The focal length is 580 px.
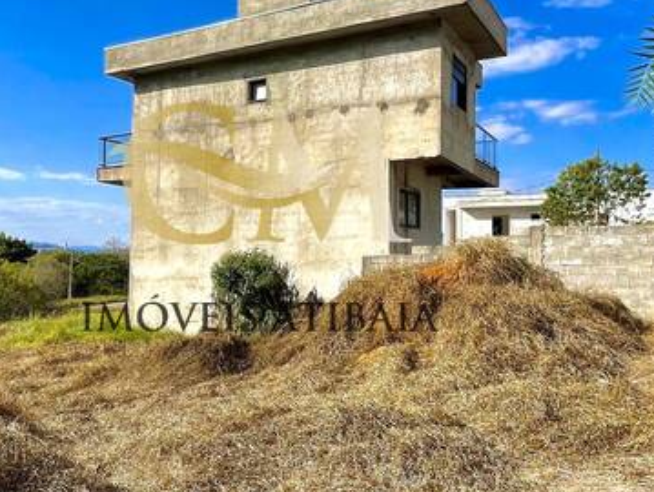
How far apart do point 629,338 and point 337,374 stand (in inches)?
129

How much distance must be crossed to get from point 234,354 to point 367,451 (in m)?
4.32

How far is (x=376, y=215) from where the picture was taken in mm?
9484

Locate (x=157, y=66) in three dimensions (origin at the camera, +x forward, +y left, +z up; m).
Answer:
(11.09, 3.41, 3.62)

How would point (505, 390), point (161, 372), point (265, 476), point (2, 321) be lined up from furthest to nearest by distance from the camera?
point (2, 321), point (161, 372), point (505, 390), point (265, 476)

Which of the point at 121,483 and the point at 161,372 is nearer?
the point at 121,483

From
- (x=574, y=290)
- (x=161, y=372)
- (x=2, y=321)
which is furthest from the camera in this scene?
(x=2, y=321)

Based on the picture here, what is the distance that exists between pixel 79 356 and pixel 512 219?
2185 cm

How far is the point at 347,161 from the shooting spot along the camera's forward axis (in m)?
9.70

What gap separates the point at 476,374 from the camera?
18.9 ft

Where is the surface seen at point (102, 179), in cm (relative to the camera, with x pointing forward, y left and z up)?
(1159, 473, 142)

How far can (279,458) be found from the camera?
3.43 metres

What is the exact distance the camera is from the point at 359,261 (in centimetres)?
957

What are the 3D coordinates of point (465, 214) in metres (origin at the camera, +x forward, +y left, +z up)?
(26.98, -6.12, 1.53)

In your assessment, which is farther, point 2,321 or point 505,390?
point 2,321

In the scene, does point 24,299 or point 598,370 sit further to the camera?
point 24,299

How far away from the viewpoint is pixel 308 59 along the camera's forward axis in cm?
1009

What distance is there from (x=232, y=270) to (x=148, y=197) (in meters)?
3.03

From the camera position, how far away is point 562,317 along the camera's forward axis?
6.88 m

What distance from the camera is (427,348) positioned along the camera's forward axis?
6711 mm

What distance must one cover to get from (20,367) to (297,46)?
22.6 ft

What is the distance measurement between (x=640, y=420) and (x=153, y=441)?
3.39 metres

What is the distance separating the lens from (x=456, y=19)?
9299mm
